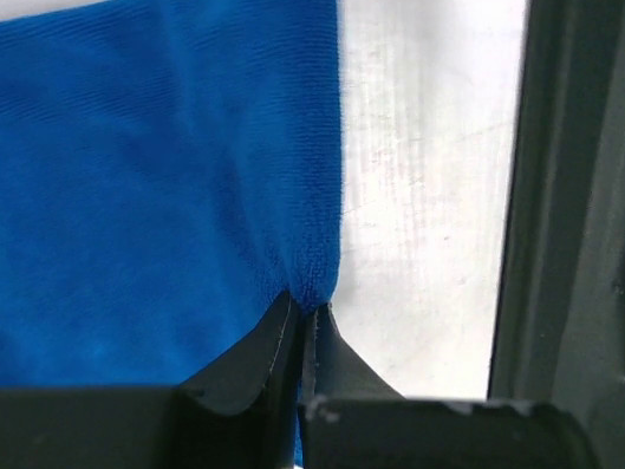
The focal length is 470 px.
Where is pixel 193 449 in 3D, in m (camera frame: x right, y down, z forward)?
(-0.010, 0.019, 0.039)

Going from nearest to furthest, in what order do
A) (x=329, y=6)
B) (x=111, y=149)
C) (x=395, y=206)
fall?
(x=329, y=6)
(x=111, y=149)
(x=395, y=206)

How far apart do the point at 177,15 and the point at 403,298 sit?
0.486ft

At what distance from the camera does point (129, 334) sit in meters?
0.201

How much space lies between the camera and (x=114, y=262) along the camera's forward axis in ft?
0.625

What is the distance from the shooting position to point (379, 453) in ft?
0.101

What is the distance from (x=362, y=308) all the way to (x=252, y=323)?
0.053 metres

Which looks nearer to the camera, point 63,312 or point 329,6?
point 329,6

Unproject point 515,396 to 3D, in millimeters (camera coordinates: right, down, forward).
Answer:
(111, 88, 246)

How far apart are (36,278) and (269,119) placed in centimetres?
11.9

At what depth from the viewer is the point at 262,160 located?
158 millimetres

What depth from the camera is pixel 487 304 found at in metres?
0.223

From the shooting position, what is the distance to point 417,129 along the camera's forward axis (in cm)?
19.0

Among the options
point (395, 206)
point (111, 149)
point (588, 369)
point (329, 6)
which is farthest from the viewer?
point (588, 369)

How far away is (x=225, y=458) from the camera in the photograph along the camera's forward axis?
49 millimetres

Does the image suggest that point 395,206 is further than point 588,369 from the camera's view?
No

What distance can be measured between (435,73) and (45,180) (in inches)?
6.12

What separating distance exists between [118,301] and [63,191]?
0.050 meters

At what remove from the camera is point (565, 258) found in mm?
219

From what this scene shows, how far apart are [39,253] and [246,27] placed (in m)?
0.121

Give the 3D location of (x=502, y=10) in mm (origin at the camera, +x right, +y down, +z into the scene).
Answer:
(72, -85, 177)

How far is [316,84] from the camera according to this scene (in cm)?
14.5
